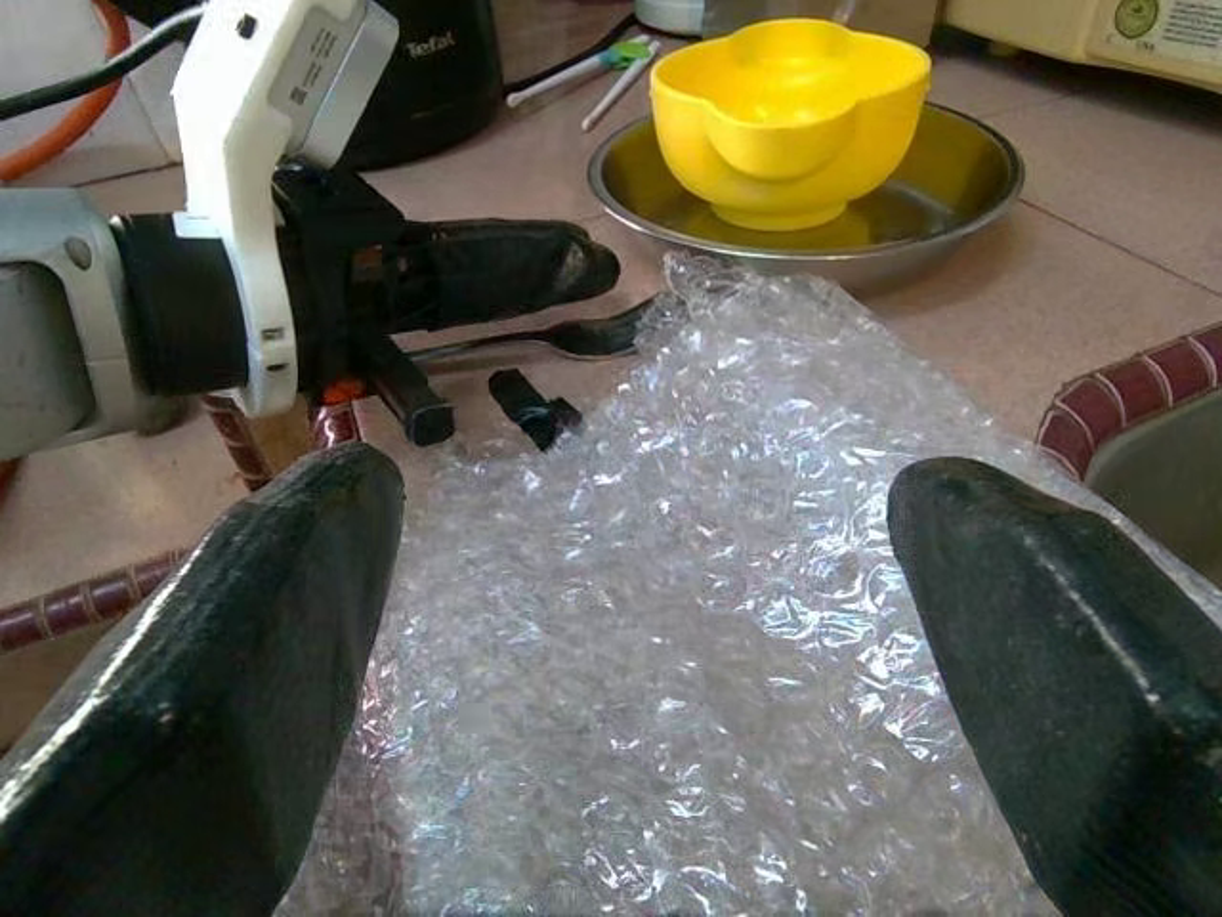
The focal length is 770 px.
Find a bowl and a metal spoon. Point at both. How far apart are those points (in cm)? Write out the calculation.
Bowl: at (808, 134), depth ≈ 25.3 cm
Metal spoon: at (583, 339), depth ≈ 26.9 cm
Offset across the image ≈ 9.9 cm
Depth offset = 26.9 - 25.3 = 1.6 cm
Total distance = √(offset across the image² + depth offset²) = √(9.9² + 1.6²) = 10.0 cm
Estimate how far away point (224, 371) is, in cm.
20.0
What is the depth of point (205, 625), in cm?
6.0
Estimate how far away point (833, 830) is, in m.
0.114
